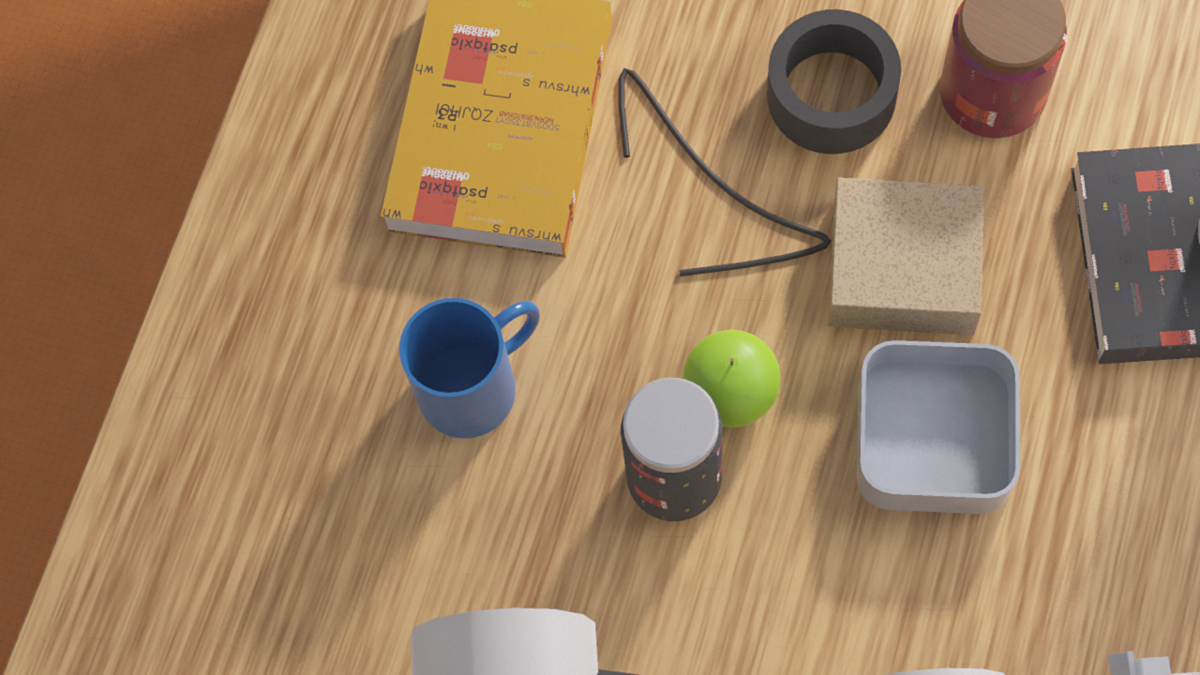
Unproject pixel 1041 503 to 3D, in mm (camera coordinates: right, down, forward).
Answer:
(326, 123, 1602)

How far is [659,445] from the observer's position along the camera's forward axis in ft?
4.88

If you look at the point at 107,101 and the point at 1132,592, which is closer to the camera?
the point at 1132,592

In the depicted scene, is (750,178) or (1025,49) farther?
(750,178)

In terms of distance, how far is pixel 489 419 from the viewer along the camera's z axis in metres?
1.62

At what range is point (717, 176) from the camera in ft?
5.57

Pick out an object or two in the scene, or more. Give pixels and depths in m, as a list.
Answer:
- mug (460,361): 1.658 m
- box (907,256): 1.622 m

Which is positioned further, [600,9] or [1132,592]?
[600,9]

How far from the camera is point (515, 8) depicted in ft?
5.67

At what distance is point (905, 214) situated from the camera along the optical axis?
5.359 ft

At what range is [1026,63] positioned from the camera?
158.8 cm

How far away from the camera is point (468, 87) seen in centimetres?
170.5

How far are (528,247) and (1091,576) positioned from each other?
492 mm

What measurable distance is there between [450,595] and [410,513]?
0.07 m

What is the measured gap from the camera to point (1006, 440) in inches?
63.65

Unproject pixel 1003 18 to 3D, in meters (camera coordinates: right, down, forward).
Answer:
(0.298, -0.236, 1.601)

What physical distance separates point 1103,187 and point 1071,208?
37mm

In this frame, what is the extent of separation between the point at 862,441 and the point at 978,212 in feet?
0.66
